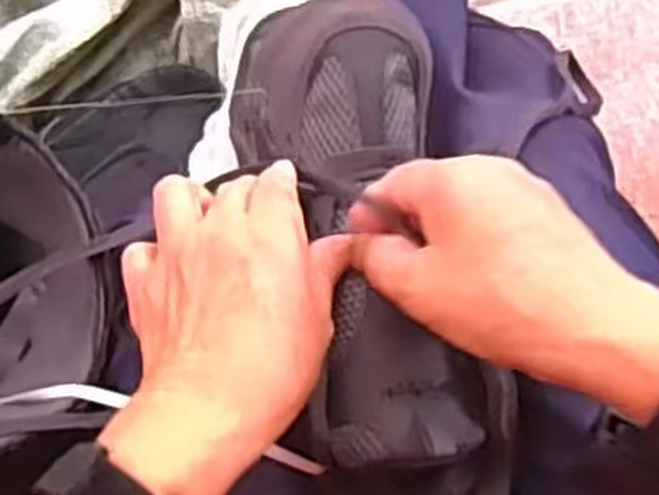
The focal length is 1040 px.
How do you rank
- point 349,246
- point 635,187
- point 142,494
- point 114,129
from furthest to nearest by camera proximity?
1. point 635,187
2. point 114,129
3. point 349,246
4. point 142,494

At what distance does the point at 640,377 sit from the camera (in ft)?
1.086

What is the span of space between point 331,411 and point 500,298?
0.109m

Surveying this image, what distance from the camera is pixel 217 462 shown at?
0.337m

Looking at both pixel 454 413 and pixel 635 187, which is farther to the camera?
pixel 635 187

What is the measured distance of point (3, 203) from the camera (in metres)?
0.490

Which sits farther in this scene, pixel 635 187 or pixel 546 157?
pixel 635 187

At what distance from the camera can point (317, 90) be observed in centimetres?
45.6

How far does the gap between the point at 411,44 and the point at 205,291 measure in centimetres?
15.7

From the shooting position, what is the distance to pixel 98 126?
767 millimetres

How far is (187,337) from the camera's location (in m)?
0.367

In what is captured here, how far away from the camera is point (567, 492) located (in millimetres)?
449

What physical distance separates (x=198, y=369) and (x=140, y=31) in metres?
0.493

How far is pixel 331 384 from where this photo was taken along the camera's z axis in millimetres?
432

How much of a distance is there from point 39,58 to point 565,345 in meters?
0.549

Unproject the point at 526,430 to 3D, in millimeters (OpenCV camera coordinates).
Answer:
(87, 82, 471)

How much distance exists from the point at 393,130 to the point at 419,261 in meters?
0.090

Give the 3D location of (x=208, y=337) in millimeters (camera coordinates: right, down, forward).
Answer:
(-43, 32, 364)

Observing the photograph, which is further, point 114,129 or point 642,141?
point 642,141

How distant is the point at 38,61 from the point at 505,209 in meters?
0.505

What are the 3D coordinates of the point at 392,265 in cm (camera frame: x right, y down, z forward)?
(2.3, 0.7, 39.2)

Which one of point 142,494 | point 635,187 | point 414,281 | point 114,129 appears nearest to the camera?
point 142,494

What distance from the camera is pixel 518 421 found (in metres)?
0.466
